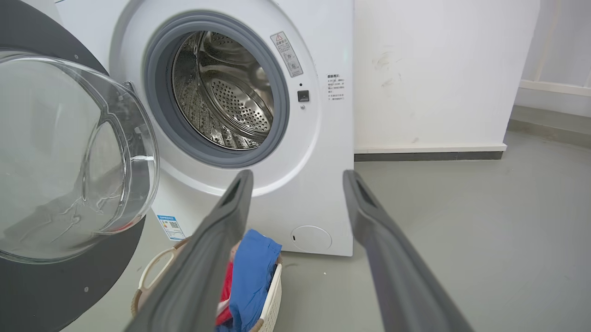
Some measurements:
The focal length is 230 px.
How far away from the viewer does pixel column 271, row 148 sit (centimetres)? Tell me briefly. It's roughly 53.2 centimeters from the lens.
camera to pixel column 141, row 40 distance pls
Report lengths in centimetres. Tell me briefly. It's about 46.9 centimeters away.
Along the viewing direction, how far away is pixel column 412, row 174 (centimetres)? Tell me briefly. Somewhere near 99.2 centimeters.
Is pixel column 395, row 157 more in the foreground than pixel column 470, row 314? (Y/N) N
dist pixel column 271, row 148 to pixel column 471, row 291 (centimetres)? Tell me briefly. Somewhere around 60.8 centimeters.
I want to know how far pixel column 471, row 291 is from the camera. Report lengths in centimetres. Tell me briefly. Its depth is about 54.4 centimeters.
